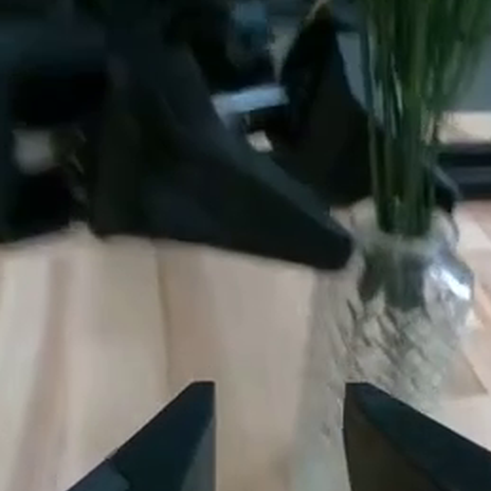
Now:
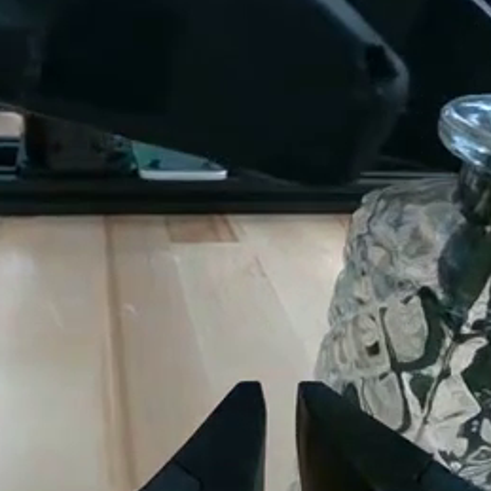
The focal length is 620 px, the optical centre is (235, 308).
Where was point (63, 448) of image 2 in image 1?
[133, 391]
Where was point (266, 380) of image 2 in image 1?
[268, 344]
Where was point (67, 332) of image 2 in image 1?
[131, 313]
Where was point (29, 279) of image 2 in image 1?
[102, 273]
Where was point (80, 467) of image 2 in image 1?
[145, 402]
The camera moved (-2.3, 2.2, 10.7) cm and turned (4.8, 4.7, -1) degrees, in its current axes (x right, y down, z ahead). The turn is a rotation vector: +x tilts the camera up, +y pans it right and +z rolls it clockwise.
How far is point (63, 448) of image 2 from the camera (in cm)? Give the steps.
Same point in image 1: (133, 391)
Lens distortion: small
Without the rotation = (133, 391) rotated by (-4.8, -4.7, 1) degrees = (76, 444)
Disparity in x = 76 - 63 = 13 px
Pixels from centre = 76 - 235 = -159 px
Depth = (focal length × move right - pixels from centre × move ahead) / disparity = (620 × (-2.3) - (-159) × 10.7) / 13 = (-1426 - (-1701.3)) / 13 = 275.3 / 13 = 21.2 cm
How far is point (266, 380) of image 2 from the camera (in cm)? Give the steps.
Same point in image 1: (268, 344)
Lens distortion: small
Without the rotation = (268, 344) rotated by (-4.8, -4.7, 1) degrees = (216, 397)
Disparity in x = 216 - 266 = -50 px
Pixels from centre = 216 - 235 = -19 px
Depth = (focal length × move right - pixels from centre × move ahead) / disparity = (620 × (-2.3) - (-19) × 10.7) / (-50) = (-1426 - (-203.3)) / (-50) = -1222.7 / (-50) = 24.5 cm
